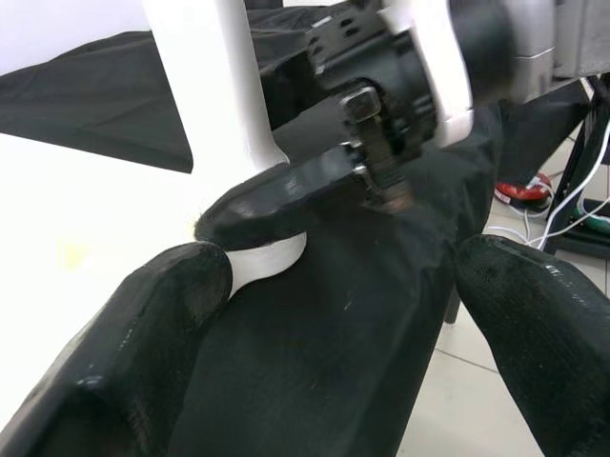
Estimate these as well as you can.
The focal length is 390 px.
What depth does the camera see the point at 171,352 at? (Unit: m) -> 0.067 m
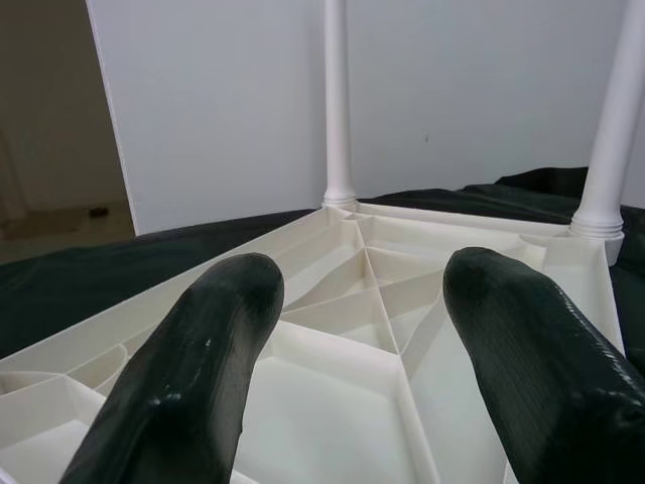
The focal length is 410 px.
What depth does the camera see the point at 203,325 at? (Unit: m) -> 0.066 m
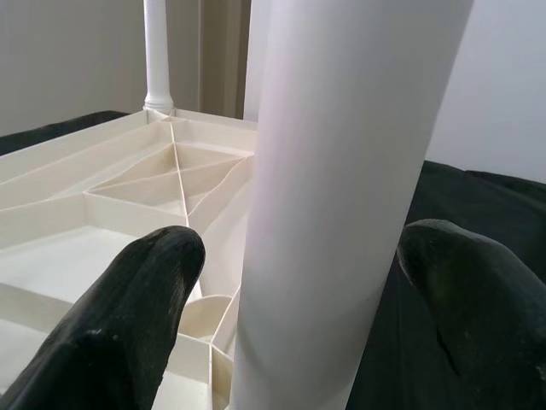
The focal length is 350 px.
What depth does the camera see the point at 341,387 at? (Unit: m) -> 0.098 m
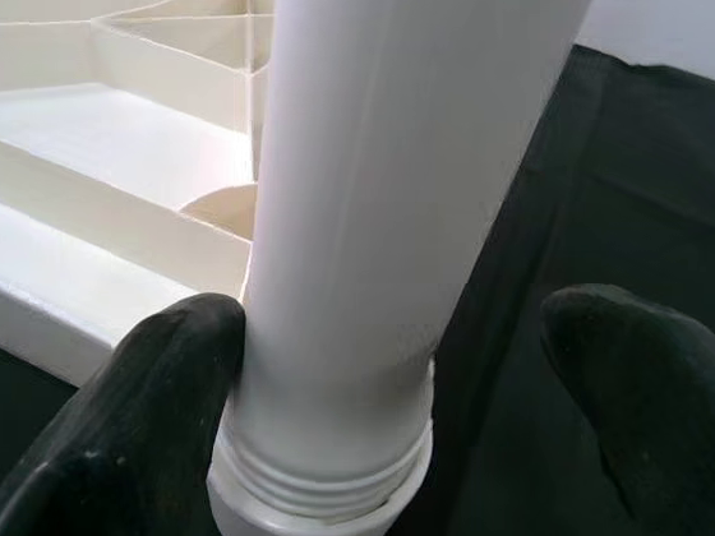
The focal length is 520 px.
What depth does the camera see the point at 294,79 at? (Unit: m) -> 0.064 m
